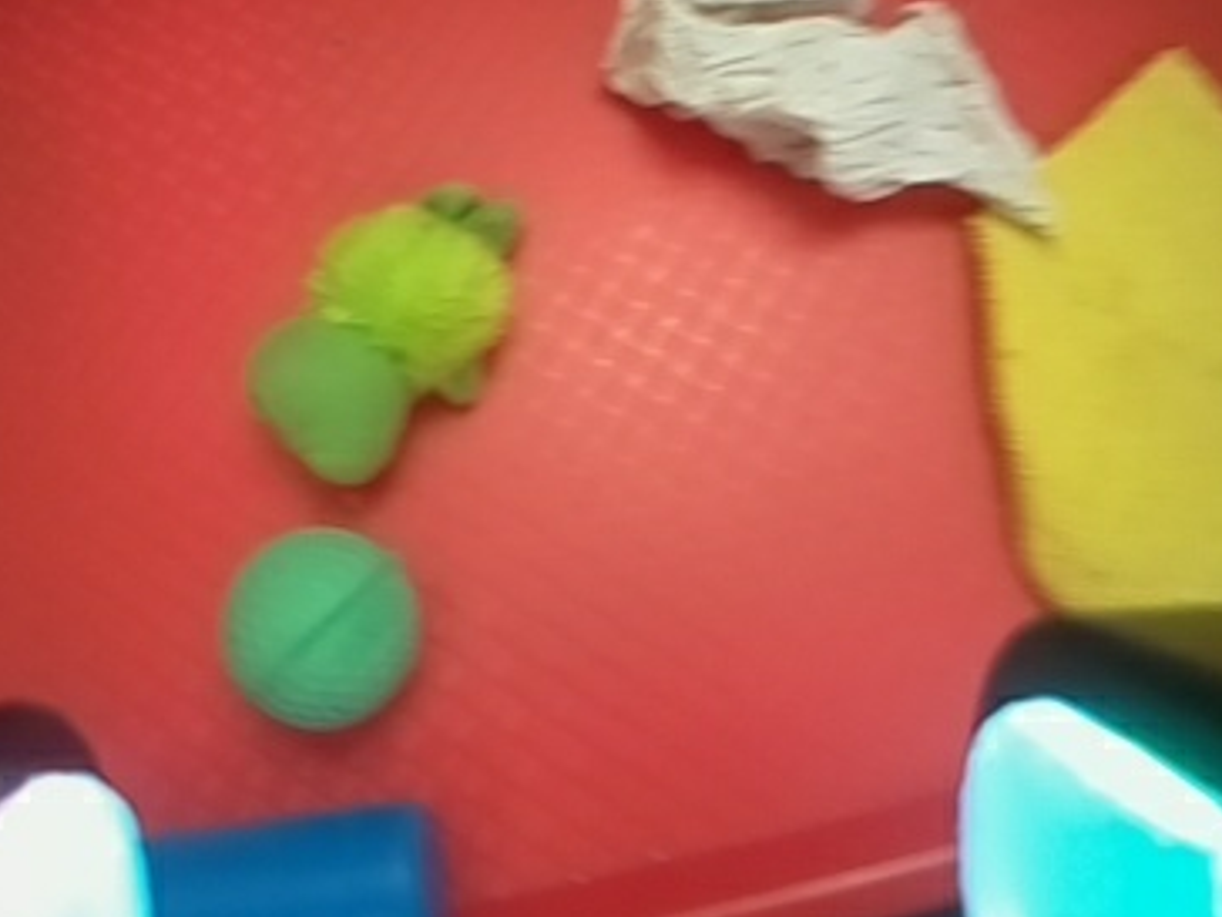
will need to grip the green ball at x=320, y=613, how wide is it
Use mm.
around 38 millimeters
Say the depth of the green ball at x=320, y=613. Use mm.
around 214 millimeters
